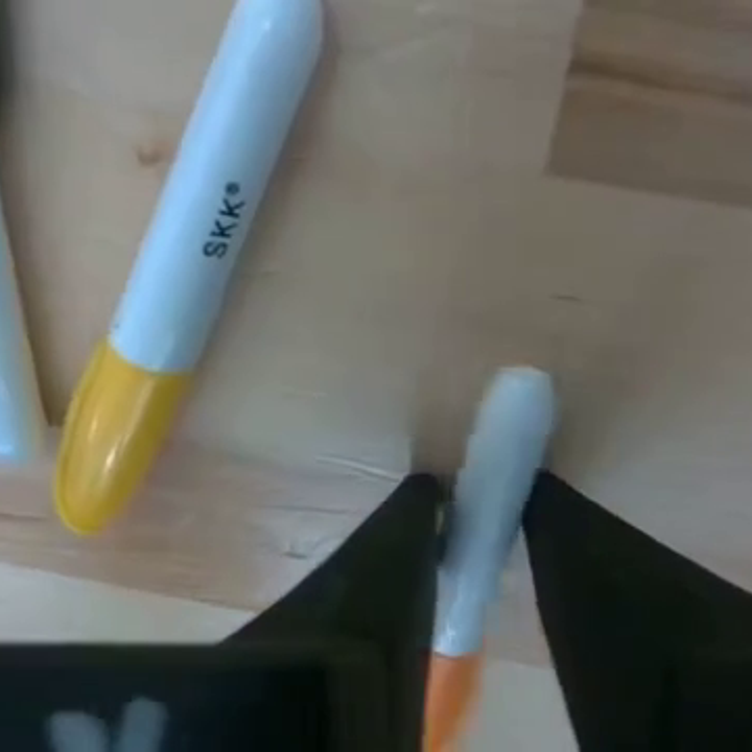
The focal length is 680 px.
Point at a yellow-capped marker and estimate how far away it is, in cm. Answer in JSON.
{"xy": [138, 372], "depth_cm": 8.7}
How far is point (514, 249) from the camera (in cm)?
7.6
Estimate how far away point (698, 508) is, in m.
0.09
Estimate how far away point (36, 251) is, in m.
0.08
